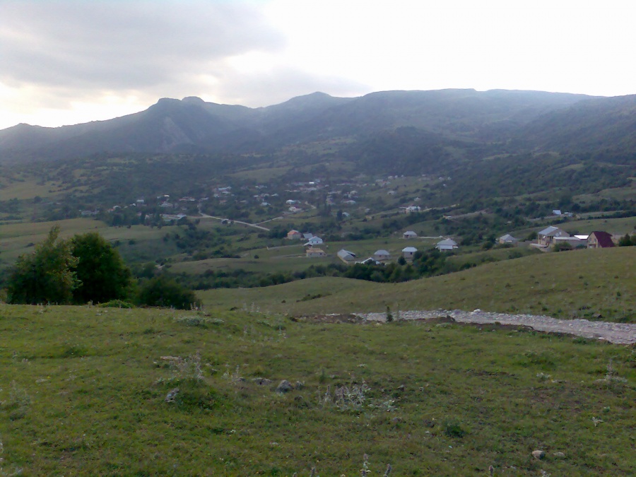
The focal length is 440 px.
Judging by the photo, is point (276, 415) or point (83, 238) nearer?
point (276, 415)

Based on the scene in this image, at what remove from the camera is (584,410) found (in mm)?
9312

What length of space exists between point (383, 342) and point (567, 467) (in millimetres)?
7998

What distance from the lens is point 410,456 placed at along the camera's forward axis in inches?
292

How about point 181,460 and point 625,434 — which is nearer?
point 181,460

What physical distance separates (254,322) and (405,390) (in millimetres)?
8339

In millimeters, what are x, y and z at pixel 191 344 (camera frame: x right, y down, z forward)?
(-3690, 3084, 12812)

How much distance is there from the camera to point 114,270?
1135 inches

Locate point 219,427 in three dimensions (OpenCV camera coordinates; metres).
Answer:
(-1.79, 3.42, 7.98)

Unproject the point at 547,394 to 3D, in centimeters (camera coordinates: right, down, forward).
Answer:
(527, 359, 1012)

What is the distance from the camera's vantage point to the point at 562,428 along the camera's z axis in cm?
858

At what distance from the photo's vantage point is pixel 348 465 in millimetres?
7082

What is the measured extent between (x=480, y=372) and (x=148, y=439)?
27.4 feet

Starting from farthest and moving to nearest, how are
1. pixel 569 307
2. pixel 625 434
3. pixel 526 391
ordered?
pixel 569 307 > pixel 526 391 > pixel 625 434

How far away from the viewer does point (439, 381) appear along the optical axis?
10.9 meters

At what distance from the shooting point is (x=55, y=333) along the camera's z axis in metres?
13.5

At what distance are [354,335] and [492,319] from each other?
776cm

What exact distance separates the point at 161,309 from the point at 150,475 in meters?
15.9

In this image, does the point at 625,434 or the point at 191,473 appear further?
the point at 625,434

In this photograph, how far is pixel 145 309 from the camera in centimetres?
2130

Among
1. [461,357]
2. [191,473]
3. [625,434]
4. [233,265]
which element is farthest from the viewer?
[233,265]

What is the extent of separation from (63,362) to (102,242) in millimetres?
20140

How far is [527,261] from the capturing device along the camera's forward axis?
30.2 meters
